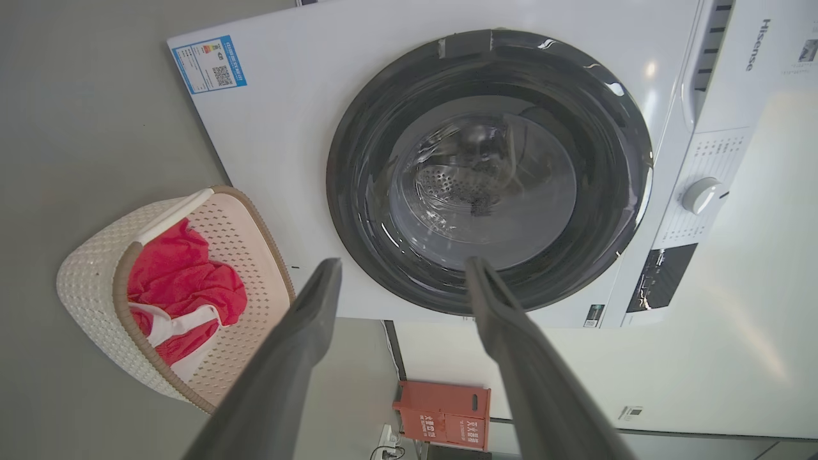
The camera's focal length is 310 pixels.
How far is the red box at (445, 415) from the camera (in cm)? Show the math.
Real size ≈ 47.7 cm
Edges: (399, 411), (488, 419)
Apparent size = √((488 - 399)² + (419 - 411)²) = 89 px
Depth = focal length · real size / apparent size = 310 · 47.7 / 89 = 166.1 cm
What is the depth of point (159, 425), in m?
0.452
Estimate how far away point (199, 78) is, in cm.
48.5
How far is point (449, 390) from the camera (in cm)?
173.6
